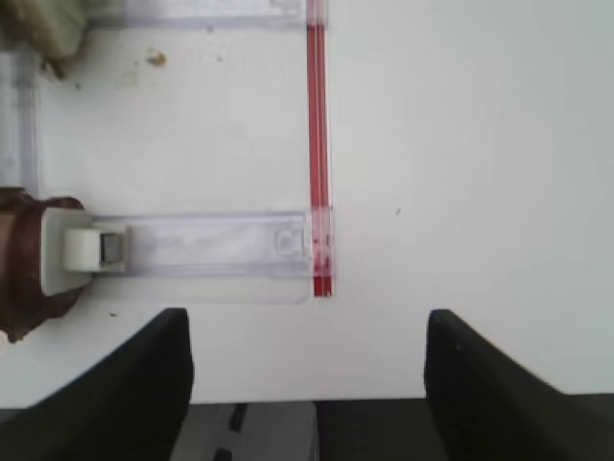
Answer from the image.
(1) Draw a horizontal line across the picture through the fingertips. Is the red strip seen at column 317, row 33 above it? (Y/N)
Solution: Y
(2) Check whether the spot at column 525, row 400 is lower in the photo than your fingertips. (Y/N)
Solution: Y
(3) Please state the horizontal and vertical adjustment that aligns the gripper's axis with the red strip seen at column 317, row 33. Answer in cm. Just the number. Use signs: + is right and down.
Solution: [0.5, -7.3]
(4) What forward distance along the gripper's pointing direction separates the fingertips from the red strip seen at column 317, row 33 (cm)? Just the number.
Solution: 18.5
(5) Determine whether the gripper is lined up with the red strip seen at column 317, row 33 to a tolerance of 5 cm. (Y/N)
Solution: N
